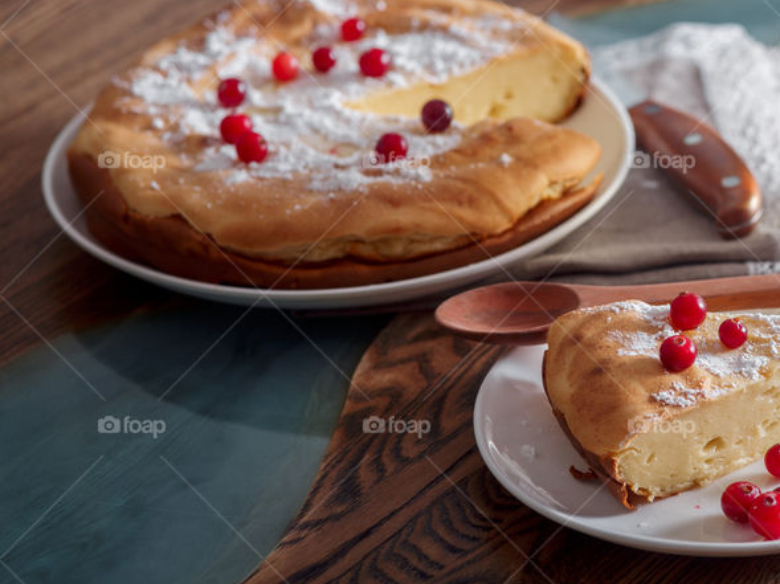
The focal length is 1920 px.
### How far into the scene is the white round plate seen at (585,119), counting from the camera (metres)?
Looks like 0.867 meters.

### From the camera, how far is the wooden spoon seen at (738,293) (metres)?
0.741 meters.

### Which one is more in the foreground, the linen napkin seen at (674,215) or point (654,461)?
The closer one is point (654,461).

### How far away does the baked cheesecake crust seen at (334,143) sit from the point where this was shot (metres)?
About 0.816 meters from the camera.

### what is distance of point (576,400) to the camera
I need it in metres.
Around 0.681 meters.

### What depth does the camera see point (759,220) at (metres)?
I'd estimate 0.821 meters.

